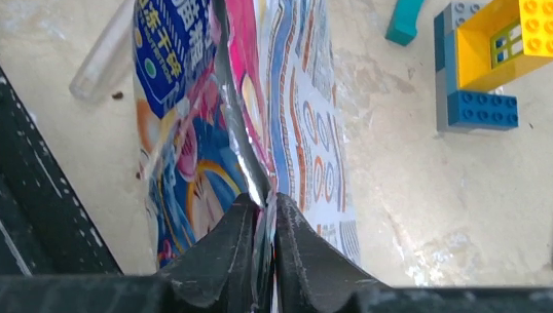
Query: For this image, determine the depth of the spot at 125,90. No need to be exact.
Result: around 42 cm
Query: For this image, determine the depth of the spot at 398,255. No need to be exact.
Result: around 44 cm
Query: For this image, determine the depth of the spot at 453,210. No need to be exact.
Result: around 46 cm
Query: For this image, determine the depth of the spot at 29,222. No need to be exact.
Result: around 38 cm
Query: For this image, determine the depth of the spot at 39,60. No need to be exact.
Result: around 41 cm
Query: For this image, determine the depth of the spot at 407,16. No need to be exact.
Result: around 47 cm
